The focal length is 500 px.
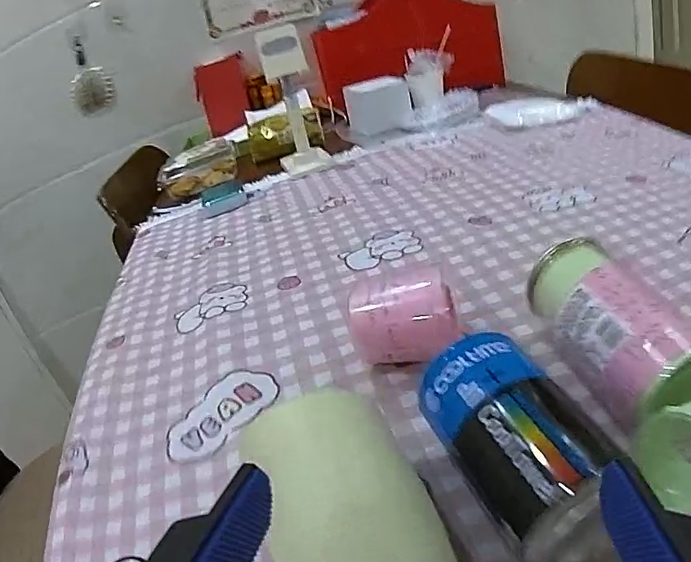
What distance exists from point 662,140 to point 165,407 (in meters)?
0.71

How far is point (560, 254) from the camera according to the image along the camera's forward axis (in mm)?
298

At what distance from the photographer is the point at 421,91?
0.88m

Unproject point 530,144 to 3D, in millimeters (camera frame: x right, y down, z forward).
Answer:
(258, -202, 671)

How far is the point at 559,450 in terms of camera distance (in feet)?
0.57

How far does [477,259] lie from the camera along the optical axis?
0.44 metres

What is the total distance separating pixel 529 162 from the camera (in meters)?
0.61

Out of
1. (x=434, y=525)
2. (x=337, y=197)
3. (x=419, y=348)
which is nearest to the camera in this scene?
(x=434, y=525)

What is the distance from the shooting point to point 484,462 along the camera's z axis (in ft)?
0.65

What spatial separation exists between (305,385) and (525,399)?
18.0 cm

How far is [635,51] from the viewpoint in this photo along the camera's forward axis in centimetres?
129.7

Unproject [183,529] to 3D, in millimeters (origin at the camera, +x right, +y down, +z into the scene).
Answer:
(-34, 47, 87)

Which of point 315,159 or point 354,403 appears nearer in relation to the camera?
point 354,403

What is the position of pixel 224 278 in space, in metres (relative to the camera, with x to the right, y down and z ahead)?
(-0.127, -0.004, 0.517)

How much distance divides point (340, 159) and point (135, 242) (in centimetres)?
33.6

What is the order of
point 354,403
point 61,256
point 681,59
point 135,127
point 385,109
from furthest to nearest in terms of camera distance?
point 681,59, point 61,256, point 135,127, point 385,109, point 354,403

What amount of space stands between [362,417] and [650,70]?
0.95 metres

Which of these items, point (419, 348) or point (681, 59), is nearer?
point (419, 348)

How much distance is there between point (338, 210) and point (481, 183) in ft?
0.57

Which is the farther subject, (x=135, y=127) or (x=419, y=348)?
(x=135, y=127)

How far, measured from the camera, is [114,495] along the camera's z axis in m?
0.30

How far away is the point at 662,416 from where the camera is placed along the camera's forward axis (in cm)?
18.8

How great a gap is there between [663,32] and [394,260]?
2.27 m
